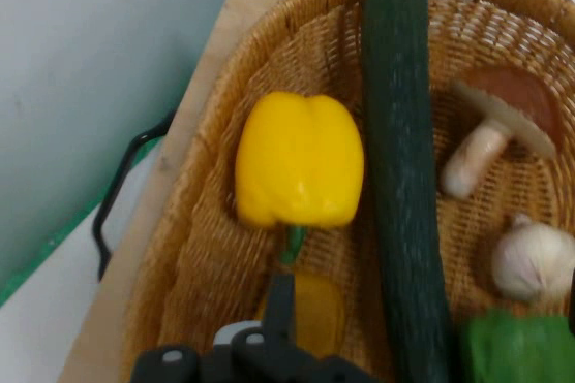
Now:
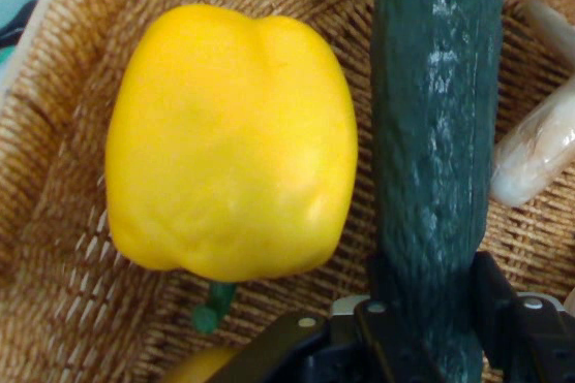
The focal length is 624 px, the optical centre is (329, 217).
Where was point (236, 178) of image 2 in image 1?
[303, 168]
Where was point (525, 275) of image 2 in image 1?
[476, 240]
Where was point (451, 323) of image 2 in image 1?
[422, 242]
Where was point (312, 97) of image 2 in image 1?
[338, 130]
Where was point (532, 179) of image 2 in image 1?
[467, 177]
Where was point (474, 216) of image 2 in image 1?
[428, 184]
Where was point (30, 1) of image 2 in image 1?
[172, 109]
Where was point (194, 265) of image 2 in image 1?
[284, 215]
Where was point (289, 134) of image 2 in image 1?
[328, 147]
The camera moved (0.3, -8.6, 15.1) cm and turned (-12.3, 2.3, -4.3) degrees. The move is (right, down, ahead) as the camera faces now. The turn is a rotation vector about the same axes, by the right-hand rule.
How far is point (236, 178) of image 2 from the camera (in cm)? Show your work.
In image 1: (303, 168)
Lens distortion: small
Without the rotation = (303, 168) rotated by (12.3, -2.3, 4.3) degrees = (285, 26)
Parallax in y = 26 - 178 = -152 px
Pixels from centre = 26 - 217 = -191 px
Depth = (focal length · move down - pixels from centre · move ahead) / parallax = (624 · (-8.6) - (-191) · 15.1) / (-152) = (-5366.4 - (-2884.1)) / (-152) = -2482.3 / (-152) = 16.3 cm
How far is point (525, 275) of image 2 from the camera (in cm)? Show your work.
In image 1: (476, 240)
Lens distortion: small
Without the rotation = (476, 240) rotated by (12.3, -2.3, 4.3) degrees = (454, 116)
Parallax in y = 116 - 275 = -159 px
Pixels from centre = 116 - 217 = -101 px
Depth = (focal length · move down - pixels from centre · move ahead) / parallax = (624 · (-8.6) - (-101) · 15.1) / (-159) = (-5366.4 - (-1525.1)) / (-159) = -3841.3 / (-159) = 24.2 cm
